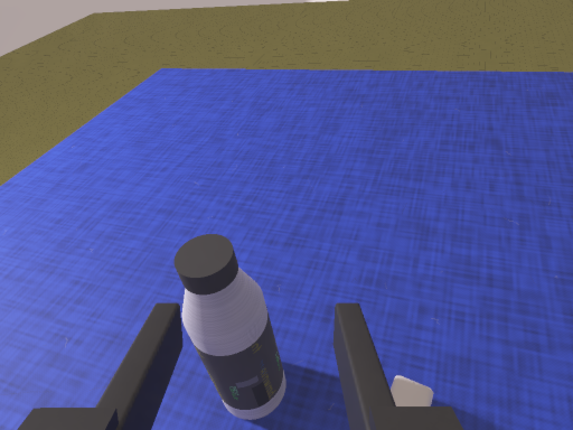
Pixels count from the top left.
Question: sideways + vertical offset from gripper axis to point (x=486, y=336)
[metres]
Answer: right: 0.158, down: 0.086

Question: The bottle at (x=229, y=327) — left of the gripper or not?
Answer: yes

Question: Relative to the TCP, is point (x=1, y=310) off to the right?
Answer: no

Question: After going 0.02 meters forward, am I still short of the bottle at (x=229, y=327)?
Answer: yes

